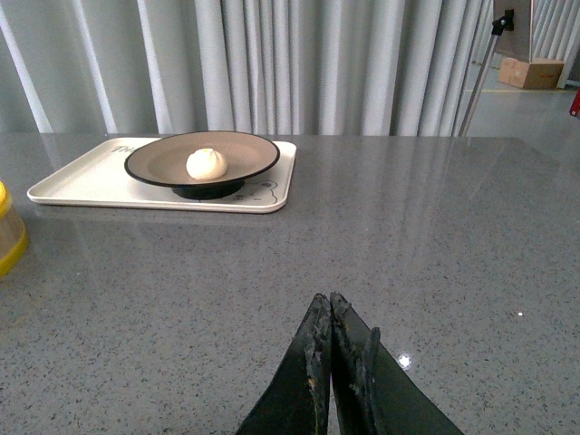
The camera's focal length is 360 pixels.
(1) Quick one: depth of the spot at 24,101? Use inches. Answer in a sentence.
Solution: The estimated depth of the spot at 24,101 from the camera is 30.9 in.
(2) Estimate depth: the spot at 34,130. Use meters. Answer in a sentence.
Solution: The distance between the lens and the spot at 34,130 is 0.818 m.
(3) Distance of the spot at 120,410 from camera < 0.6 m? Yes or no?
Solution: Yes
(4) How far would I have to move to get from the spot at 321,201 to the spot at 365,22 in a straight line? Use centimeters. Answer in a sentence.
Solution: The actual distance between the spot at 321,201 and the spot at 365,22 is close to 40.9 cm.
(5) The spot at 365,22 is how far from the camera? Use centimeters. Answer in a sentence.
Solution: In this image, the depth of the spot at 365,22 is roughly 68.9 cm.
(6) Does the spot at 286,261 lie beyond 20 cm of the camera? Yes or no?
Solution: Yes
